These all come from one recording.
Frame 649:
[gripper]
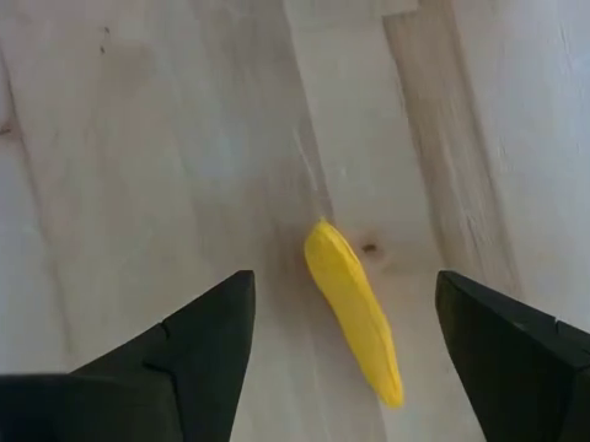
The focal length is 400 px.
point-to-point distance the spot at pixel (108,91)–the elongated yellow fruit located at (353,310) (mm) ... 102
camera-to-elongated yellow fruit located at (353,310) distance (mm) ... 122
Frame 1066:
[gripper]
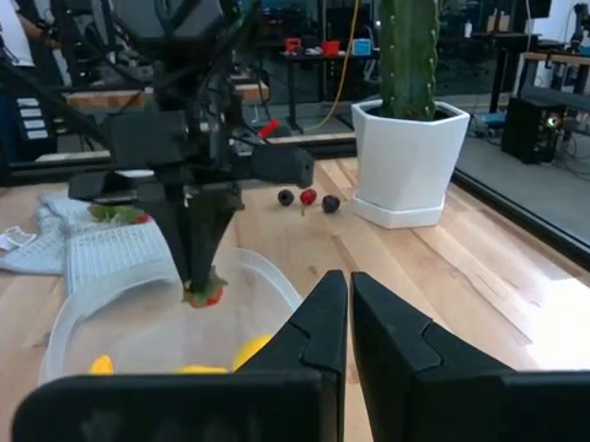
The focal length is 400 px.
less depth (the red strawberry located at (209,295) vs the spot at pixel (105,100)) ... red strawberry located at (209,295)
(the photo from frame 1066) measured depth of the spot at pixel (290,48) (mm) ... 3420
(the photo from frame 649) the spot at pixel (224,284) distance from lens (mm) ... 94
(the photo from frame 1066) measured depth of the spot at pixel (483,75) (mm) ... 3997
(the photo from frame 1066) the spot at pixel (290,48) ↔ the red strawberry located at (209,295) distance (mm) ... 3465
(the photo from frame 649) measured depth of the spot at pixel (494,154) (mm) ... 131
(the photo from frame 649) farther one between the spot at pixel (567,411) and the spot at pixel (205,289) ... spot at pixel (205,289)
